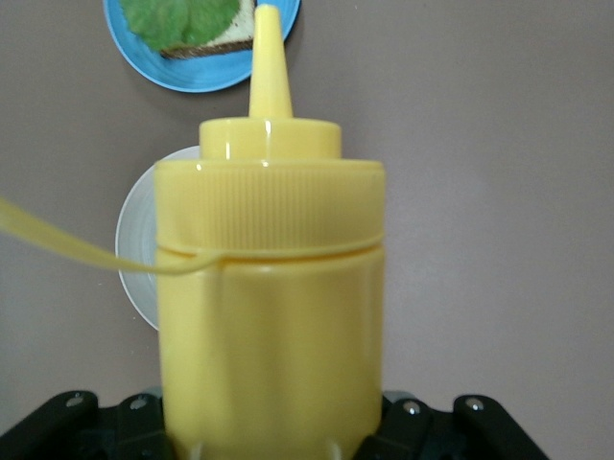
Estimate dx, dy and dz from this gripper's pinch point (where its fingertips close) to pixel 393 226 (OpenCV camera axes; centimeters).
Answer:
(9.2, -6.5, 19.6)

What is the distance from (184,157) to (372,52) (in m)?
0.209

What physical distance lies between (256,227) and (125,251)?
0.352 m

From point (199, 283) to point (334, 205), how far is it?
0.100 ft

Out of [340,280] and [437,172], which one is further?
[437,172]

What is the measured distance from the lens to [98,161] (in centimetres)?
39.7

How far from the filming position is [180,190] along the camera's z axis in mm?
73

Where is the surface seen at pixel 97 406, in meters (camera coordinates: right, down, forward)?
(-0.059, 0.049, 0.103)

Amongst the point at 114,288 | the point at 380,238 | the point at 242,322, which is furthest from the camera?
the point at 114,288

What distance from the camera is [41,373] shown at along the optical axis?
1.356ft

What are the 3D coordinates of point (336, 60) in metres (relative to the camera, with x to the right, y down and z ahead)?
(0.026, -0.167, 0.361)

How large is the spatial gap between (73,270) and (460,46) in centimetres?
46.0

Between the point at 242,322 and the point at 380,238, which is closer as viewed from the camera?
the point at 242,322

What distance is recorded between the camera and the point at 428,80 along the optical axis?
35.1 centimetres

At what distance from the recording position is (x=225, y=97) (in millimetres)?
376

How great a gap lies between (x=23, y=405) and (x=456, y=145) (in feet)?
1.787

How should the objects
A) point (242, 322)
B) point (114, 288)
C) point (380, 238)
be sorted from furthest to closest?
1. point (114, 288)
2. point (380, 238)
3. point (242, 322)

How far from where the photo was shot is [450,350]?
1.167 feet

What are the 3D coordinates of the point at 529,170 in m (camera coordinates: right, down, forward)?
(0.204, -0.057, 0.342)

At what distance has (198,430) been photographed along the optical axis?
0.270ft

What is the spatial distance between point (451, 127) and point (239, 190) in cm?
33.0

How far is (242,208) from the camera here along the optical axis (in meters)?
0.068

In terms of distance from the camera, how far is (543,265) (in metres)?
0.343

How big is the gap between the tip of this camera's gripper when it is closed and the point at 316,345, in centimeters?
9.6

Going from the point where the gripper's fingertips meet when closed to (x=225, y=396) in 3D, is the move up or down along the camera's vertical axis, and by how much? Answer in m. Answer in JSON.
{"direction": "up", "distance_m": 0.026}

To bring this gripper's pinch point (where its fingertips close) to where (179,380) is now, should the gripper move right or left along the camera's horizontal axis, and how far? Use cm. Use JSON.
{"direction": "left", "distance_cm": 1.8}

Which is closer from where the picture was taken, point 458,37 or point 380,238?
point 380,238
